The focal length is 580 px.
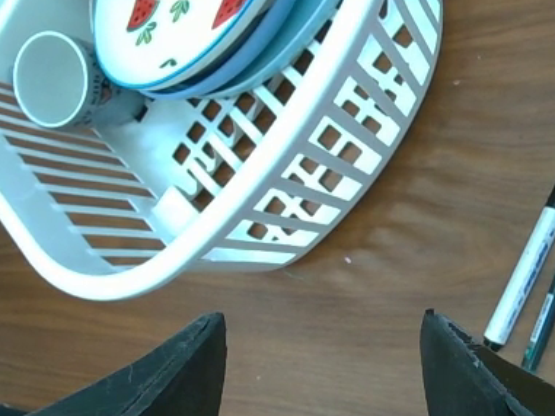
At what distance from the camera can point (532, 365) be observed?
1.040 ft

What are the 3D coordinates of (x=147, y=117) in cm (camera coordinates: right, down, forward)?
(-11.0, -7.7, 50.7)

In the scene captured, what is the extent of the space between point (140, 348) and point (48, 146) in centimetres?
17.7

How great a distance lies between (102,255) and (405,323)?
193 millimetres

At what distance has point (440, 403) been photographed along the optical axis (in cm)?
11.7

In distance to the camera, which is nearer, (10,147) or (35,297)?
(10,147)

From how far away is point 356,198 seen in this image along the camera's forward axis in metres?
0.376

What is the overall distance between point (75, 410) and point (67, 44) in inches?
15.75

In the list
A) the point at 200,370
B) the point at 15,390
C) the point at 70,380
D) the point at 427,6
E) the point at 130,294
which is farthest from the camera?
the point at 15,390

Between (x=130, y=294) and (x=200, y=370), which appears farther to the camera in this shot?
(x=130, y=294)

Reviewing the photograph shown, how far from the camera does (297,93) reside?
245 millimetres

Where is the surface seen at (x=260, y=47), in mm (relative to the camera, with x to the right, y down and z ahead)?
(-10, -100, 369)

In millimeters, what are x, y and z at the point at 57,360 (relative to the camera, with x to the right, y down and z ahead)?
(-201, 140, 532)

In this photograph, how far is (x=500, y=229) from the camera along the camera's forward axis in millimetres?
346

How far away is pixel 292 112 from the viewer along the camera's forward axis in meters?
0.245

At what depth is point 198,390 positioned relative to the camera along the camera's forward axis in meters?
0.118

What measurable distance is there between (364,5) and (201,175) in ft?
0.835

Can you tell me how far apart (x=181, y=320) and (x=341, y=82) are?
28.2cm

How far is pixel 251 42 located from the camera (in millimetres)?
361

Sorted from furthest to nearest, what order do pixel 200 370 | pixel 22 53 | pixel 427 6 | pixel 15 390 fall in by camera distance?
1. pixel 15 390
2. pixel 22 53
3. pixel 427 6
4. pixel 200 370

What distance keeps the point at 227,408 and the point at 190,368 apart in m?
0.340

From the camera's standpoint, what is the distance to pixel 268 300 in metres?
0.425

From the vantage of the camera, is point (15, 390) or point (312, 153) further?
point (15, 390)
